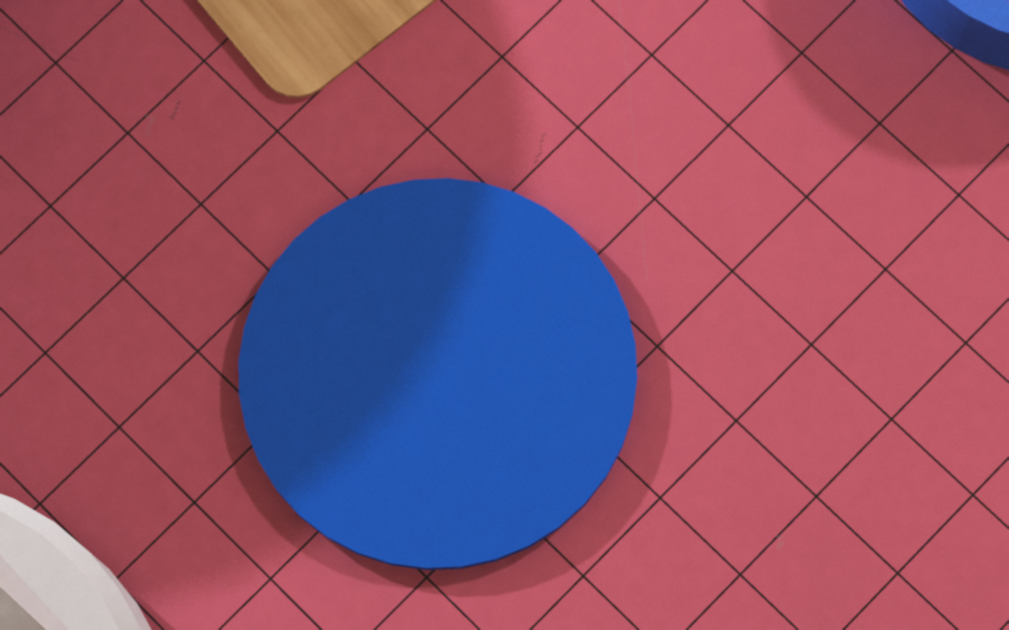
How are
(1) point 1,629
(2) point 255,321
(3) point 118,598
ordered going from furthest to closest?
1. (2) point 255,321
2. (3) point 118,598
3. (1) point 1,629

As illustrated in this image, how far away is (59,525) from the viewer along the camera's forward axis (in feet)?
2.130

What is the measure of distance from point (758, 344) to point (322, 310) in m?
0.106

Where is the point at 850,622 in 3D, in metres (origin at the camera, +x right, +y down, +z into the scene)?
(0.082, 0.073, 0.639)

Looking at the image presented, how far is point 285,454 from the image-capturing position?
0.648 m

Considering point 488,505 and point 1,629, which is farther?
point 488,505

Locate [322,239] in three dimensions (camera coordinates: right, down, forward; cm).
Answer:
(-4.5, -1.9, 66.0)

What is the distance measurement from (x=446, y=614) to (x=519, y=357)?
0.211 feet

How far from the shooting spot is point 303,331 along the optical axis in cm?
65.5

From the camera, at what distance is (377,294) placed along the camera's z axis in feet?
2.154

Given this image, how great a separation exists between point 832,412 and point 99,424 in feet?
0.582

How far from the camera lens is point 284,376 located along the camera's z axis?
25.69 inches

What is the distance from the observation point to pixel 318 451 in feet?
2.125

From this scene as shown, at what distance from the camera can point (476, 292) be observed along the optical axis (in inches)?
25.83

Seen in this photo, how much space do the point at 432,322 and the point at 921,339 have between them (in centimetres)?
11.9

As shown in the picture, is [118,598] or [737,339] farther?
[737,339]

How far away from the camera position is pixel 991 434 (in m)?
0.649
